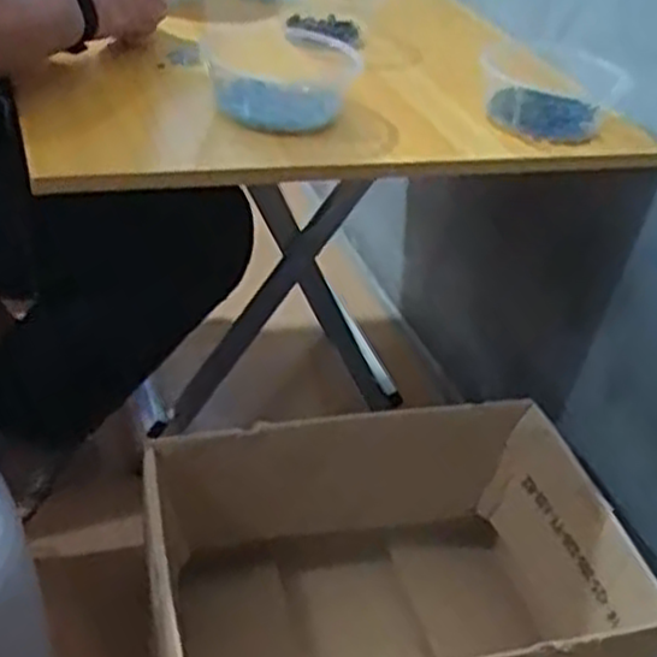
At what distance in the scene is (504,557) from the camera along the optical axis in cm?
103.5

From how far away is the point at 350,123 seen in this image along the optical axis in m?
0.812

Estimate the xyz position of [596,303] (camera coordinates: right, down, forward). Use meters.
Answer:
(0.286, -0.026, 0.966)

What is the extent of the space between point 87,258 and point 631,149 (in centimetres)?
50.4

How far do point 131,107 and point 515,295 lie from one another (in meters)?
0.528

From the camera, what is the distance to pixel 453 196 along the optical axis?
4.054 ft

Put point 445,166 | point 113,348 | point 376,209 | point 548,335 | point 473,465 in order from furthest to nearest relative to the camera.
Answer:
point 376,209 → point 548,335 → point 473,465 → point 113,348 → point 445,166

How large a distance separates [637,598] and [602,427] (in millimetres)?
228

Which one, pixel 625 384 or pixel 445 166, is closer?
pixel 445 166

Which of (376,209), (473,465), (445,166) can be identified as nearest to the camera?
(445,166)

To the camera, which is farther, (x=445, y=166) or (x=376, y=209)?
(x=376, y=209)

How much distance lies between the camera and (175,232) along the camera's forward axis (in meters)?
0.756

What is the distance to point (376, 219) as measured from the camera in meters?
1.309

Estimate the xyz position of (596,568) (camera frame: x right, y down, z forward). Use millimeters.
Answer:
(248, 223, 836)

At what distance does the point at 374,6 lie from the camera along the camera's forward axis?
1027 mm

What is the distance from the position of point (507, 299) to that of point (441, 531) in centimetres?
30.8

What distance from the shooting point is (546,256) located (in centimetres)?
104.0

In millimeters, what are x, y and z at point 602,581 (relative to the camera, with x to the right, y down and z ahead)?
(251, 233, 828)

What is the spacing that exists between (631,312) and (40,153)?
0.581m

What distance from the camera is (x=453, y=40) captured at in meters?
1.024

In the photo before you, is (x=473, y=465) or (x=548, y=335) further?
(x=548, y=335)

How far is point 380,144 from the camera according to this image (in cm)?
79.0

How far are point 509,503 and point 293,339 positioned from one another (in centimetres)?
48.4
